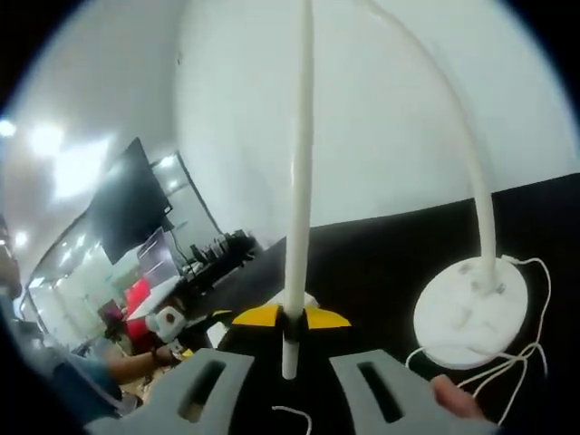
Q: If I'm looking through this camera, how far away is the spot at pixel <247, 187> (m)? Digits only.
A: 1.155
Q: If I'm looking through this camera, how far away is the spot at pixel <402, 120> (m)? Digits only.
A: 0.347
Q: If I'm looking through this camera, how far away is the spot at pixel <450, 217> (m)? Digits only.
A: 0.279
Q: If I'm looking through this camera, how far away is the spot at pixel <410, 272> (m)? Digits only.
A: 0.236
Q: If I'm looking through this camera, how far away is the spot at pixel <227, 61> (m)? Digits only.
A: 0.637
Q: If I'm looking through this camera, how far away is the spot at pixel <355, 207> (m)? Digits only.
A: 0.612
